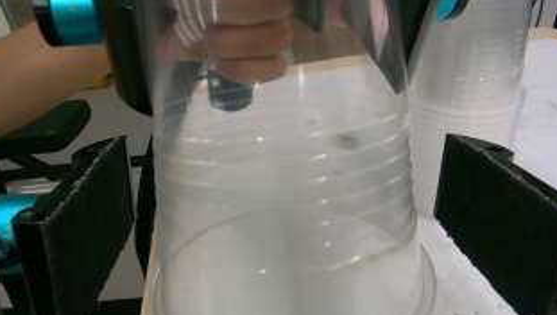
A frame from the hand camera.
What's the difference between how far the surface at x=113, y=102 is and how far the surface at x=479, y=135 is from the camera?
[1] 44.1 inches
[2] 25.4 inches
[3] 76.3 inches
[3] 76.3 inches
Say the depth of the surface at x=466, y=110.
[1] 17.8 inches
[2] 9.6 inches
[2] 9.6 inches
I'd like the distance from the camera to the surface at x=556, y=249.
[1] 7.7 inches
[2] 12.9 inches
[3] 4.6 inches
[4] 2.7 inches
[4] 2.7 inches
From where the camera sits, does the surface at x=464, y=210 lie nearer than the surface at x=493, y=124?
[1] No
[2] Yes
[2] Yes
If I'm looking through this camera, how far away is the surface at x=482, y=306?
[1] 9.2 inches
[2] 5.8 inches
[1] 9.2 inches
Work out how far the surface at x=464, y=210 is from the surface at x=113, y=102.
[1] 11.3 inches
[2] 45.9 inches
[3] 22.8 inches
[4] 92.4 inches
[4] 92.4 inches
